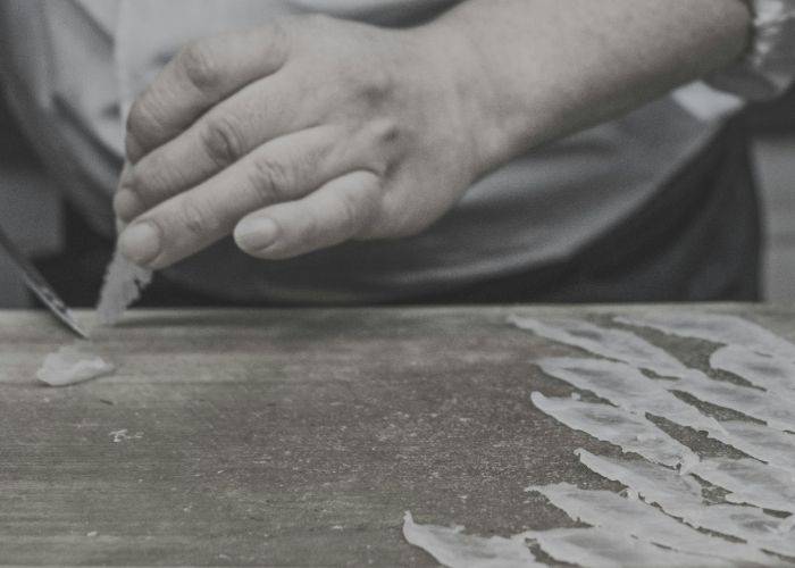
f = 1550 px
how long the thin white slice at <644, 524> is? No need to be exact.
~4 in
